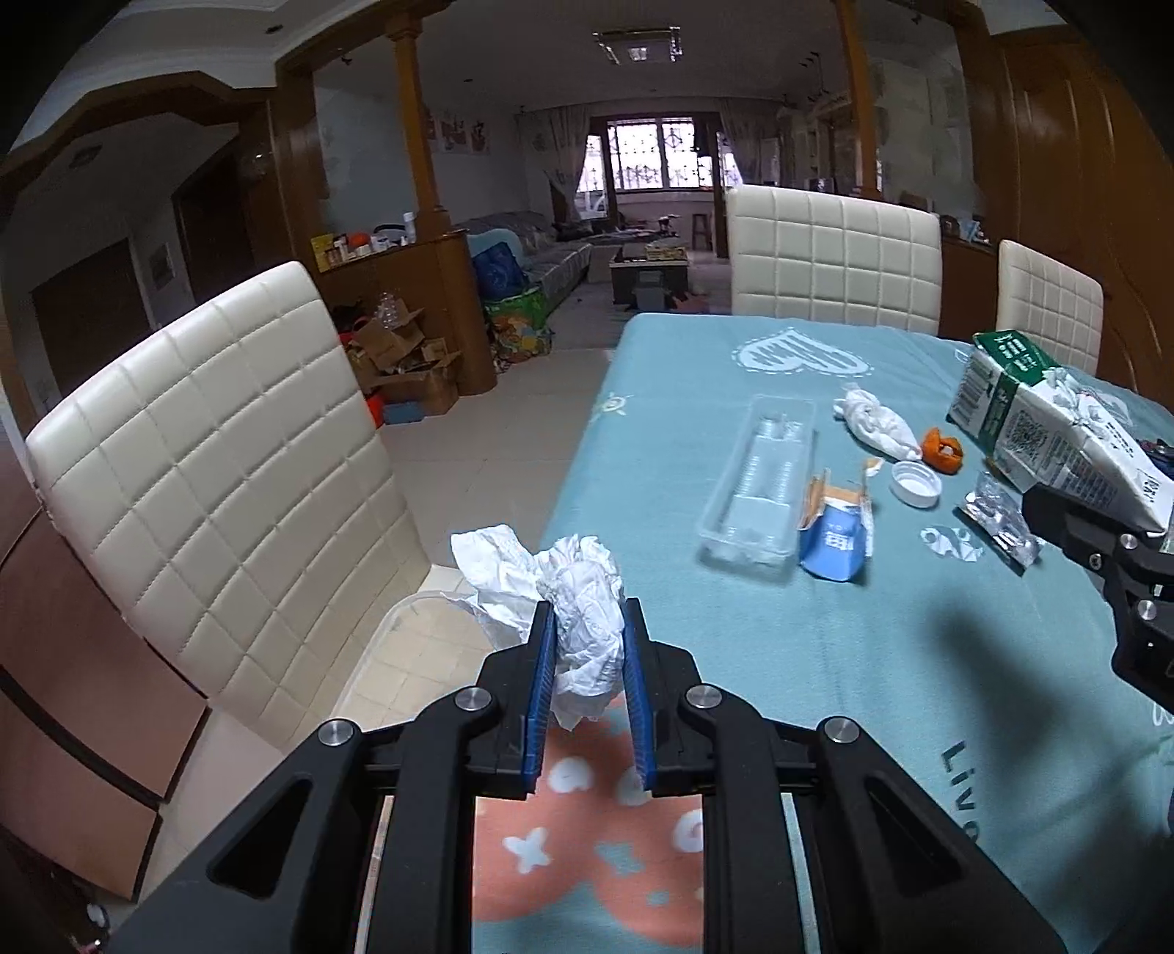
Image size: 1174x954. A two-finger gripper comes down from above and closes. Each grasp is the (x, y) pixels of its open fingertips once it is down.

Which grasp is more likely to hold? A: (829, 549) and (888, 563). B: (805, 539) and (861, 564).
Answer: A

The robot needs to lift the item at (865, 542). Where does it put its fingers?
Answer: [[836, 518], [878, 531]]

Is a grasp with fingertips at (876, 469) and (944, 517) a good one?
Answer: Yes

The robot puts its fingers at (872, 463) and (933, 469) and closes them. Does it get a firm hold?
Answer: No

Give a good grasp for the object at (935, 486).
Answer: [[878, 471], [949, 505]]

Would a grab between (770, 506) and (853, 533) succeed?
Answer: No

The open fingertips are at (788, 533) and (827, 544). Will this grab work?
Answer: Yes

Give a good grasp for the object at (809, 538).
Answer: [[786, 509], [835, 520]]

